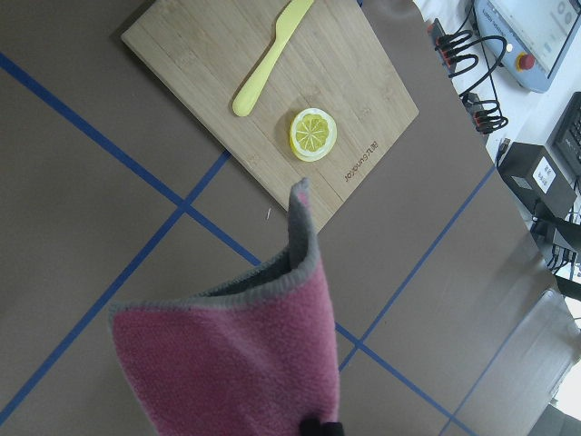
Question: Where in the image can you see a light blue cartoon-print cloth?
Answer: No light blue cartoon-print cloth visible.

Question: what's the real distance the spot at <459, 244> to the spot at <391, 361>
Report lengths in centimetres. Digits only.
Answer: 24.5

